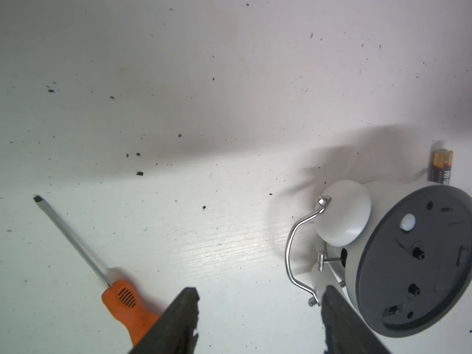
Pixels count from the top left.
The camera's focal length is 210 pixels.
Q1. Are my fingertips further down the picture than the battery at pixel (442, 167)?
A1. yes

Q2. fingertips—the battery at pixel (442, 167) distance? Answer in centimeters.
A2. 21.0 cm

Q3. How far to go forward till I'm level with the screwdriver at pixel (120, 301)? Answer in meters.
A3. 0.033 m

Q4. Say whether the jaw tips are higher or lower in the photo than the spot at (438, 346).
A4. higher

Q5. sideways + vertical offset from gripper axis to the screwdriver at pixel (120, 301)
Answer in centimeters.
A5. 9.9 cm left / 5.2 cm down

